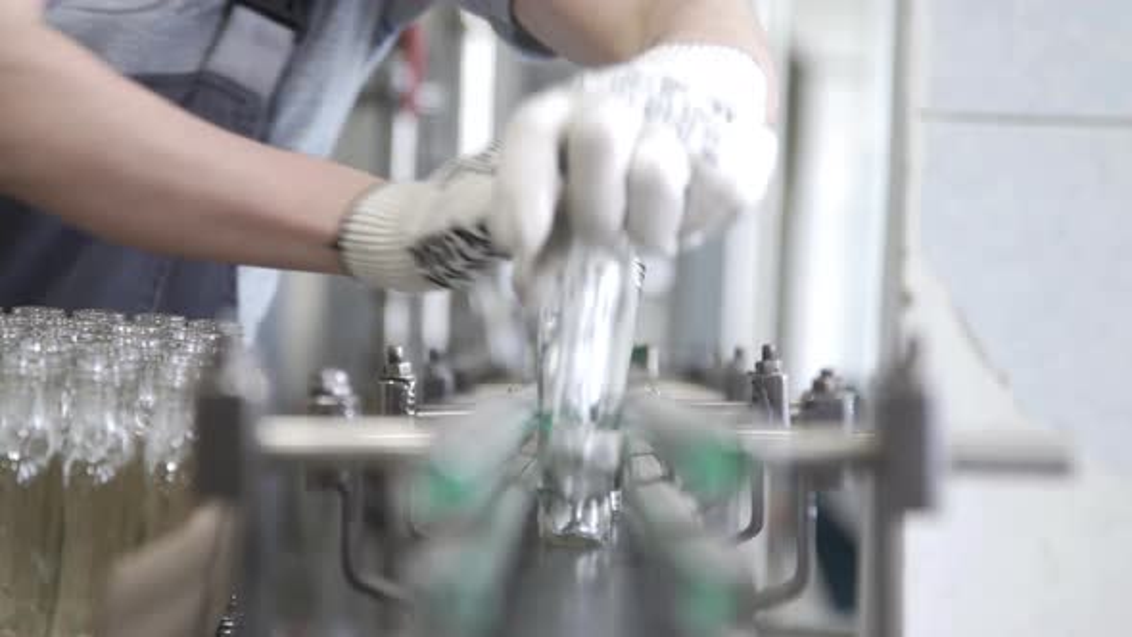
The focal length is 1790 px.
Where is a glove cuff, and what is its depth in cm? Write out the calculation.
Position in the image: (382, 238)
Opposite edges: (380, 185), (386, 288)
Size in the image = sqrt((386 - 380)^2 + (288 - 185)^2) = 103 px
True size ≈ 7.5 cm
Depth = focal length * true size / size in the image = 1790 * 7.5 / 103 = 130.3 cm
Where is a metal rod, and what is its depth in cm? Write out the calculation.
Position in the image: (958, 449)
Opposite edges: (739, 438), (1069, 453)
Size in the image = sqrt((1069 - 739)^2 + (453 - 438)^2) = 330 px
True size ≈ 17.8 cm
Depth = focal length * true size / size in the image = 1790 * 17.8 / 330 = 96.6 cm
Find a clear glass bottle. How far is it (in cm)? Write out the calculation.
Position in the image: (584, 390)
Opposite edges: (572, 540), (595, 248)
Size in the image = sqrt((595 - 572)^2 + (540 - 248)^2) = 293 px
True size ≈ 18.4 cm
Depth = focal length * true size / size in the image = 1790 * 18.4 / 293 = 112.4 cm
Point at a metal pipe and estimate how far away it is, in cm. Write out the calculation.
Position in the image: (801, 553)
Opposite edges: (778, 605), (806, 480)
Size in the image = sqrt((806 - 778)^2 + (605 - 480)^2) = 128 px
True size ≈ 8.7 cm
Depth = focal length * true size / size in the image = 1790 * 8.7 / 128 = 121.7 cm
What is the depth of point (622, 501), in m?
1.20
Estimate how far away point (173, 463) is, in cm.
121.0
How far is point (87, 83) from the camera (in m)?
1.30
